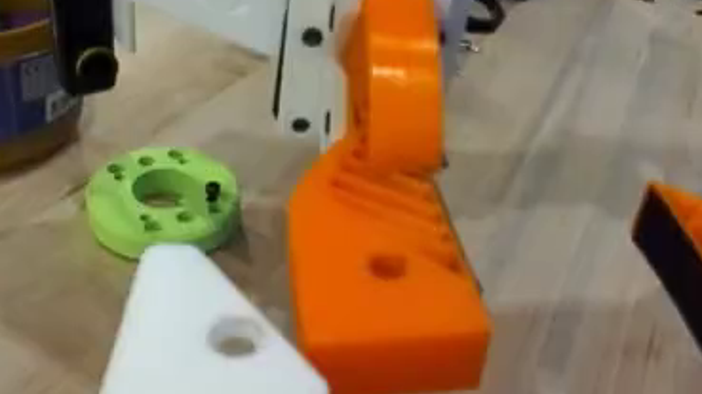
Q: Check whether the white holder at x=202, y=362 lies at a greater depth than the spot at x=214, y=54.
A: No.
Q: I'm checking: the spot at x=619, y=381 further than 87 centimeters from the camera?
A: No.
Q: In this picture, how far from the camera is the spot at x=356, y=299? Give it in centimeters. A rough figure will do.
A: About 14 centimeters.
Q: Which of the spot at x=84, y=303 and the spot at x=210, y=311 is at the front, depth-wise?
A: The spot at x=210, y=311.
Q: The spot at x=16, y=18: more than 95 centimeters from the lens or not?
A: No.
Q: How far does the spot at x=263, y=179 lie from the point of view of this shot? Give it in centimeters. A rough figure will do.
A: About 46 centimeters.
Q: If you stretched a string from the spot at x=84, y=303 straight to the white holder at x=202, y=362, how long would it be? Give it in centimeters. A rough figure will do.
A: About 26 centimeters.
